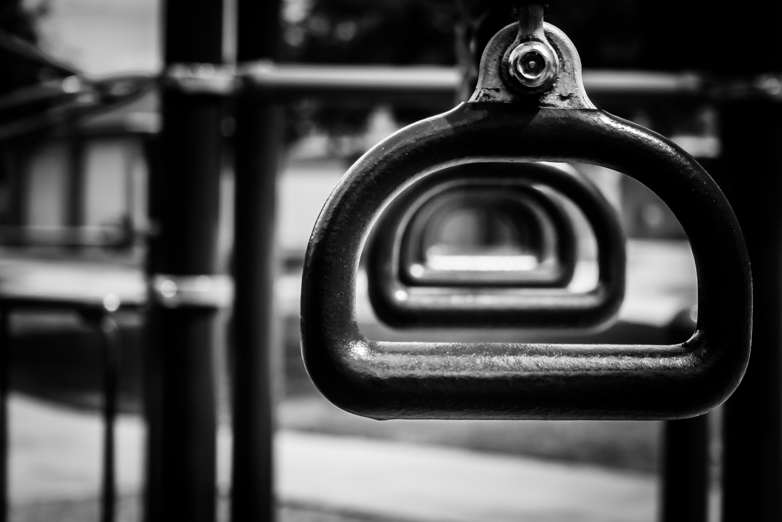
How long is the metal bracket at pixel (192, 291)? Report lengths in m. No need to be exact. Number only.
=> 0.13
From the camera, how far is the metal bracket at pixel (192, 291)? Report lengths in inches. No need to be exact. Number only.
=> 87
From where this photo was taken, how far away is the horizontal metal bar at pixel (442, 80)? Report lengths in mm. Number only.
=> 2271
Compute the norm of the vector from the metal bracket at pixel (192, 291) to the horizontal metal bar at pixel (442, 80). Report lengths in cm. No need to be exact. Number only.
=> 55
